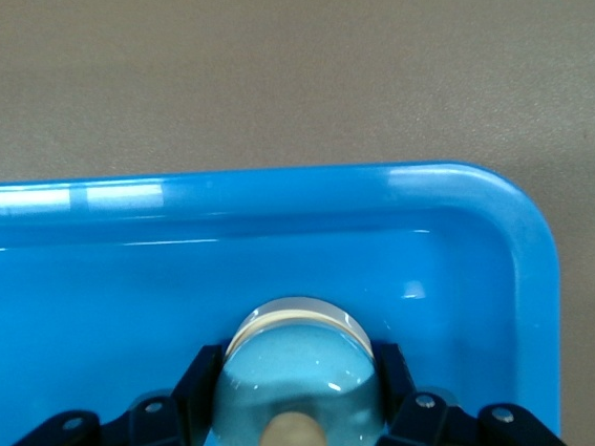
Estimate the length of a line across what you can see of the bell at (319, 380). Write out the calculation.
Real size ≈ 5.2 cm
Edge pixels: (218, 380), (378, 380)
Size in the image = 378 - 218 = 160 px
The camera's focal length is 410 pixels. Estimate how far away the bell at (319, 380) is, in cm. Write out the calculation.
Distance = focal length × real size / size in the image = 410 × 5.2 / 160 = 13.3 cm
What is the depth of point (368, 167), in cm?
11.9
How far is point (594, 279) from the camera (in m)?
0.154
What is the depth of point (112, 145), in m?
0.153
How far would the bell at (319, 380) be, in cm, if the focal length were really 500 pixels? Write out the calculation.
Distance = focal length × real size / size in the image = 500 × 5.2 / 160 = 16.2 cm
